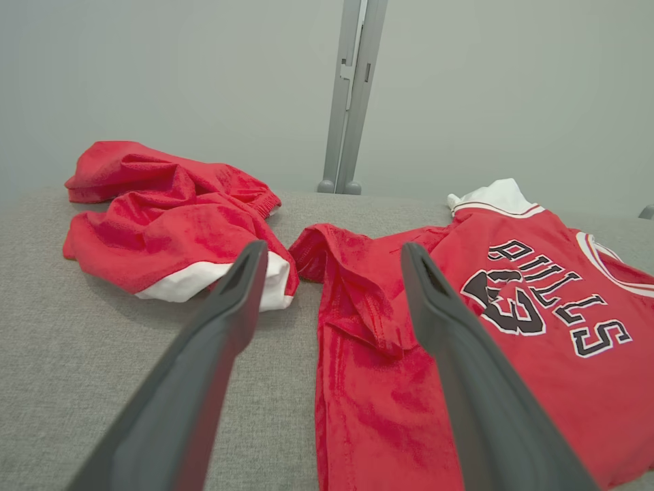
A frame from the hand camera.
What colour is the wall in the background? The wall is a pale greyish green.
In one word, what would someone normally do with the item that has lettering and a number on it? Wear
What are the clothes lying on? a grey fabric-like surface
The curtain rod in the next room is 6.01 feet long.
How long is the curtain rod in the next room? The curtain rod in the next room is 6.01 feet long.
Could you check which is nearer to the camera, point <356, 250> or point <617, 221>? Point <356, 250>
